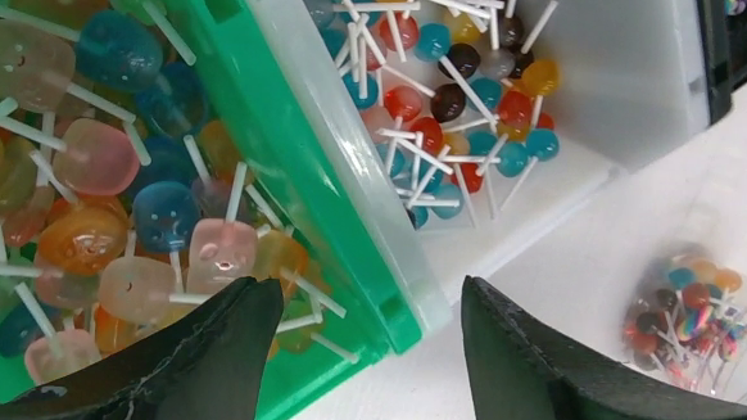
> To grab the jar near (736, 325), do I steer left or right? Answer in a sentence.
With the gripper as reference, the jar near (736, 325) sits to the right.
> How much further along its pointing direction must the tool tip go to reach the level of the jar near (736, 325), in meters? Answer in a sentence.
In the gripper's forward direction, the gap from the tips to the jar near (736, 325) measures 0.082 meters.
